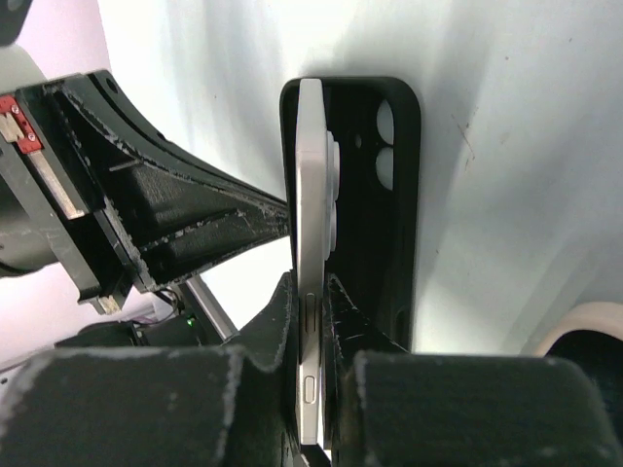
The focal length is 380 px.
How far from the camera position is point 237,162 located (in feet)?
0.856

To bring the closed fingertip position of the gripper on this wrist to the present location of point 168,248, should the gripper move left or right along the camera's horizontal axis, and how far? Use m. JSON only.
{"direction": "left", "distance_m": 0.073}

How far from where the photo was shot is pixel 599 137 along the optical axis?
0.293 feet

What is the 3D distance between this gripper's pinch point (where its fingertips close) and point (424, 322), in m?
0.050

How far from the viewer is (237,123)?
0.243m

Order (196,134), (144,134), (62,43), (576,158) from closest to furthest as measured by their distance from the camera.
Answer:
(576,158) → (144,134) → (196,134) → (62,43)

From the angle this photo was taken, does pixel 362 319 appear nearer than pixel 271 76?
Yes

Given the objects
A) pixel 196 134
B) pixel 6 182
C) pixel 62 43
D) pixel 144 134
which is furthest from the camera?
pixel 62 43

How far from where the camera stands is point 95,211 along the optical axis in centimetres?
16.1

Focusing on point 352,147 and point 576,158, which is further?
point 352,147

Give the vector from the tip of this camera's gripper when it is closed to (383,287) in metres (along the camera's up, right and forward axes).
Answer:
(-0.005, 0.029, 0.008)

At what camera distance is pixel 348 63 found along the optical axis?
0.149m

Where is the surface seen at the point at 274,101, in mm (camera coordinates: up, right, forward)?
(71, -22, 200)

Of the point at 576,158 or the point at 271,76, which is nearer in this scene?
the point at 576,158

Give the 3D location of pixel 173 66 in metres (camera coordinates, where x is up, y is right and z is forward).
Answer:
(0.137, -0.115, 0.305)

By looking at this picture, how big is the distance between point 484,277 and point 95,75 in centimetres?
18.1

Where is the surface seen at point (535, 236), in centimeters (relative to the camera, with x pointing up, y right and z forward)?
(0.0, 6.3, 10.8)

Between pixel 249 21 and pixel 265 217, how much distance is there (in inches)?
4.03

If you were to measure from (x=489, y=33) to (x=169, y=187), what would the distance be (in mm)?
143

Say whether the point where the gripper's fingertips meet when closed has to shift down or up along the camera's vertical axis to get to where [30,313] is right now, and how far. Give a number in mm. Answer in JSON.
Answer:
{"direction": "down", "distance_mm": 118}

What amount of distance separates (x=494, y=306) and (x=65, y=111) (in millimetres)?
175

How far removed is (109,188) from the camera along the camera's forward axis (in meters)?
0.165

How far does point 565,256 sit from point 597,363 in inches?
1.10

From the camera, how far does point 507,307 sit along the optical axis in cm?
12.2

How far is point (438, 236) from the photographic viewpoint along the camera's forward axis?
137mm

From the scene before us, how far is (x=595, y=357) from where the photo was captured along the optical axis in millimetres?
93

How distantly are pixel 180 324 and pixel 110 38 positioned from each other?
0.350 m
